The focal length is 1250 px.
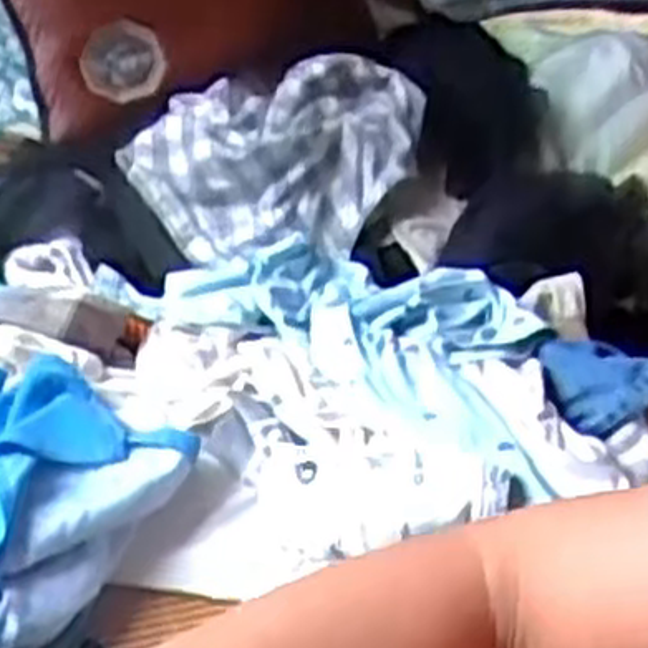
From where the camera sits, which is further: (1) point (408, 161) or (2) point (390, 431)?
(1) point (408, 161)

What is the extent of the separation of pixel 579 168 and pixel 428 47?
0.188m

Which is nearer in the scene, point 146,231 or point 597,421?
point 597,421

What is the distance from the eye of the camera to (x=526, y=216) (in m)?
1.074

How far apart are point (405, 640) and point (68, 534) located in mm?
460

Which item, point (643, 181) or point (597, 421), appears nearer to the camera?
point (597, 421)

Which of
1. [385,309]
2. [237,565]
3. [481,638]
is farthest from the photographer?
[385,309]

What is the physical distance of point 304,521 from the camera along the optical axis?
2.685 feet

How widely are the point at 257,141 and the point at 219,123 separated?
0.053 meters

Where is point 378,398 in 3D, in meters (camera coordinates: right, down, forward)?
(0.038, 0.052, 0.875)

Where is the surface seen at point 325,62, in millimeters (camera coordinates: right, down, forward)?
(1, -231, 1103)

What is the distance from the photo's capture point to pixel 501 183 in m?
1.168

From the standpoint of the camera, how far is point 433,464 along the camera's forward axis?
828 millimetres

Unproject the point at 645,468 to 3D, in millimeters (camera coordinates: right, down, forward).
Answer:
(220, 99, 873)

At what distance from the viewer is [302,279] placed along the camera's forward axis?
1030 millimetres

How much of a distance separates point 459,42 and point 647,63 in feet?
0.602

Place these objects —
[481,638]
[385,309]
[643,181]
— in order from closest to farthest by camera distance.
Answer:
[481,638] → [385,309] → [643,181]

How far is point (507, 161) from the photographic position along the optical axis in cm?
117.2

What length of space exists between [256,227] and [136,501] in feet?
1.102

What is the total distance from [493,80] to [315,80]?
0.190 m

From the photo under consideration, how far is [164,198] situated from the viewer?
3.515 ft

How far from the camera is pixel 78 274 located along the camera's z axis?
1008mm

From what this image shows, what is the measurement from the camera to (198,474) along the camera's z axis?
0.862 m
